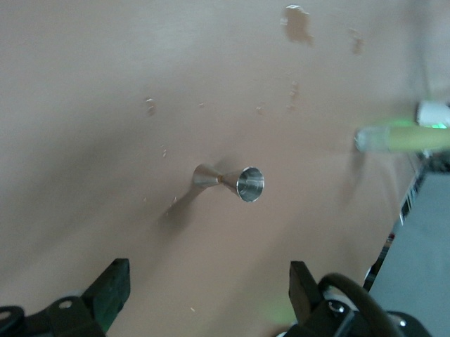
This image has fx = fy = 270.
Q: How far must the jaws travel forward to reach the level of the silver jigger near (x=246, y=182) in inches? Reply in plain English.
A: Close to 8.5in.
Q: How big is the sideways gap from the hand to the silver jigger near (x=246, y=182), and which way in inches? Reply in plain English.
A: 1.4in right.
